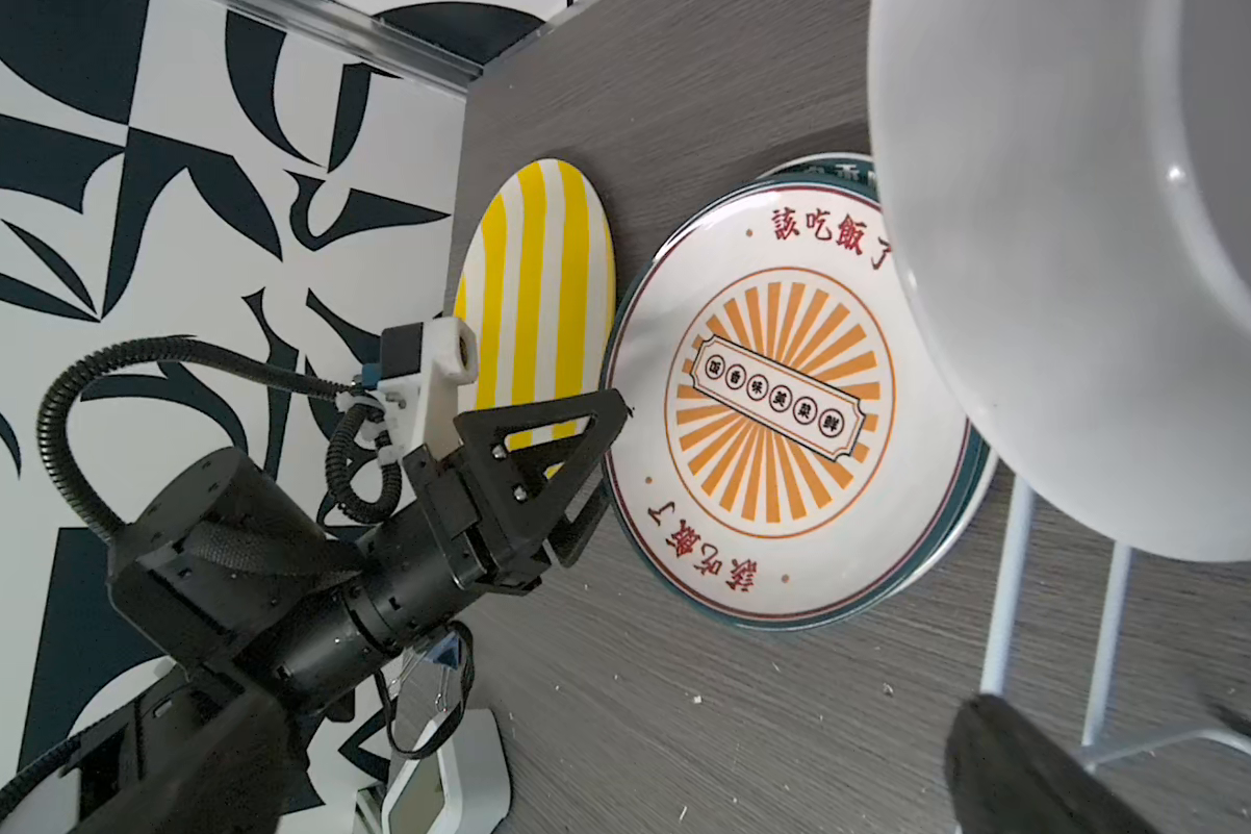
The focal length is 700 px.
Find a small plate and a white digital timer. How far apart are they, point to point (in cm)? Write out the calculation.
Small plate: at (801, 462), depth ≈ 33.7 cm
White digital timer: at (448, 801), depth ≈ 50.4 cm
Difference across the image ≈ 33.4 cm
Depth difference = 50.4 − 33.7 = 16.7 cm
Straight-line distance = √(difference across the image² + depth difference²) = √(33.4² + 16.7²) = 37.3 cm
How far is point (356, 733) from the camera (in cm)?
70.2
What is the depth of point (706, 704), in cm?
38.7
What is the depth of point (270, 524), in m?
0.299
